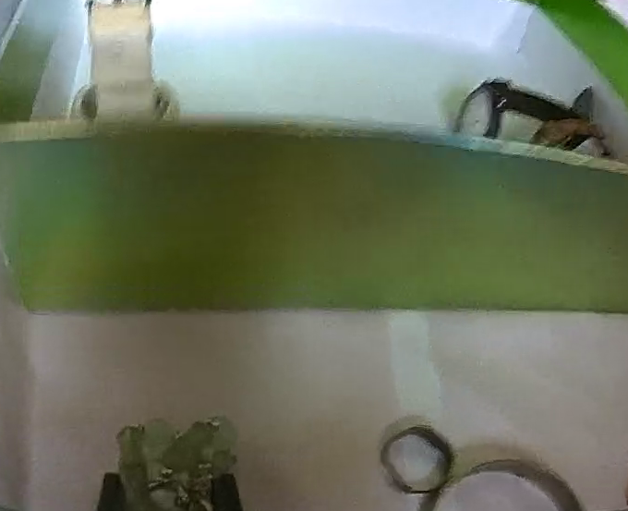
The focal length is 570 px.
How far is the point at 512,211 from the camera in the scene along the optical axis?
0.511 ft

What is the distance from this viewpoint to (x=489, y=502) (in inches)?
5.99

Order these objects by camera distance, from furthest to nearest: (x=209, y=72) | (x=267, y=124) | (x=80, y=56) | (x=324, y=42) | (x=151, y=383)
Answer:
(x=324, y=42)
(x=209, y=72)
(x=80, y=56)
(x=151, y=383)
(x=267, y=124)

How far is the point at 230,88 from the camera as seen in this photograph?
25.1 cm

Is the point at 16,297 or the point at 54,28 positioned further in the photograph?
the point at 54,28

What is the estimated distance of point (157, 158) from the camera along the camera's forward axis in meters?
0.123

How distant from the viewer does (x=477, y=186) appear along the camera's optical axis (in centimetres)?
14.6

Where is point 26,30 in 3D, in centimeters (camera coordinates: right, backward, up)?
(-8.5, -15.4, 7.5)

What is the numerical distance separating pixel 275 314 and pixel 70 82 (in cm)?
13.2

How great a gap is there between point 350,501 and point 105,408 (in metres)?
0.073

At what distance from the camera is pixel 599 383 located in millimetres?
189

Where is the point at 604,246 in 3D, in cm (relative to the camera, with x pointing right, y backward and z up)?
(9.9, -17.5, 0.7)

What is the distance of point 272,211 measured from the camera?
0.468ft

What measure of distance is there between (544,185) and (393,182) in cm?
4.5

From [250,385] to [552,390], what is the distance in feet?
0.347

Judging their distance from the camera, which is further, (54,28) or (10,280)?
(54,28)

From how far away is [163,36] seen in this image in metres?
0.275

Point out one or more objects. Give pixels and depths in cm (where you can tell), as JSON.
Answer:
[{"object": "white watch", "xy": [120, 54], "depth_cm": 16.3}, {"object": "green bracelet", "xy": [180, 448]}, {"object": "green box", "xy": [350, 220], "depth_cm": 15.0}, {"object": "black watch", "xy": [525, 103], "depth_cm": 25.3}]
